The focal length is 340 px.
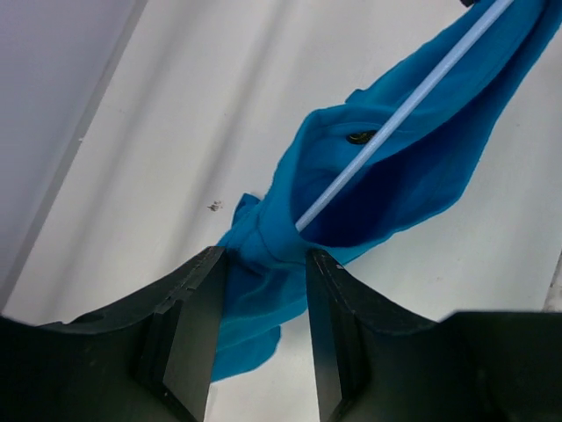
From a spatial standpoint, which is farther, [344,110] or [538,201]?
[538,201]

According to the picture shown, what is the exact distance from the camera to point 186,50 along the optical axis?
0.553 meters

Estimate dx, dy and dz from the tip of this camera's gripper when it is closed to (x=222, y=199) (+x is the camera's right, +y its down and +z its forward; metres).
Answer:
(-0.075, -0.042, 0.355)

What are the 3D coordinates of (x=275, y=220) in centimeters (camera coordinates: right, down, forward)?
(-0.1, 0.2, 15.0)

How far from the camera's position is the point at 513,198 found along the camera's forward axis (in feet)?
1.428

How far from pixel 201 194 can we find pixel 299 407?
321 millimetres

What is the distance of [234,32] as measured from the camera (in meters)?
0.542

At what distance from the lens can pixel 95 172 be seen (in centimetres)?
55.0

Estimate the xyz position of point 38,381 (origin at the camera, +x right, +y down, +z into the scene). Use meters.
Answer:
(-0.030, 0.021, 0.043)

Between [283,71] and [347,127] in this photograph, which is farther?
[283,71]

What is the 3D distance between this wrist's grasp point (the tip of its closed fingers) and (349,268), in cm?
33.0

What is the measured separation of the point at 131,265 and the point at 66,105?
28.5 centimetres

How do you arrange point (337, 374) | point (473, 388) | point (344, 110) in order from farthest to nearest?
1. point (344, 110)
2. point (337, 374)
3. point (473, 388)

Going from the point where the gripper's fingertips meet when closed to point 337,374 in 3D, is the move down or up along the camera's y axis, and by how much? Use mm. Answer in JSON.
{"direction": "down", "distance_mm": 22}

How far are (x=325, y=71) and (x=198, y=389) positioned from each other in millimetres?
488

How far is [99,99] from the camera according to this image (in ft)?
1.885

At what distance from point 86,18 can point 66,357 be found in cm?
64.4

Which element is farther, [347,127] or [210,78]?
[210,78]

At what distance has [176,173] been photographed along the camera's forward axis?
0.523 meters

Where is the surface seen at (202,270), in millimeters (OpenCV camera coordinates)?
(-25, 18, 115)

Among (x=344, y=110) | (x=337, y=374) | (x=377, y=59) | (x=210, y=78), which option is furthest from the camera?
(x=210, y=78)

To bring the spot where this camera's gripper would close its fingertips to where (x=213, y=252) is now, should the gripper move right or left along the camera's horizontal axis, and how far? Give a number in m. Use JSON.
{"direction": "left", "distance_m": 0.020}

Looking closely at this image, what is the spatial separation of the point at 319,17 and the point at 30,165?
50.4 cm

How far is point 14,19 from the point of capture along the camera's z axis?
17.43 inches

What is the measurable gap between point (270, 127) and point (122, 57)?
294 millimetres

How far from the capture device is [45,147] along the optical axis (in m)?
0.544

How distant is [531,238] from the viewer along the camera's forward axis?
42.5 cm
